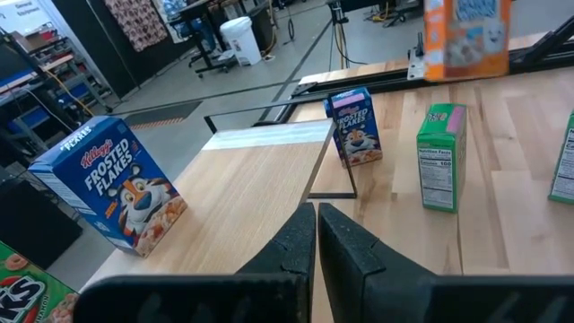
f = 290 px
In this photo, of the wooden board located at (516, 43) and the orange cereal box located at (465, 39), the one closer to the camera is the orange cereal box.
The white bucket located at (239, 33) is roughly 34.2 cm across.
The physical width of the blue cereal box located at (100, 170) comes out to 7.9 cm.
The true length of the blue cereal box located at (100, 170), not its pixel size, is 12.5 cm.
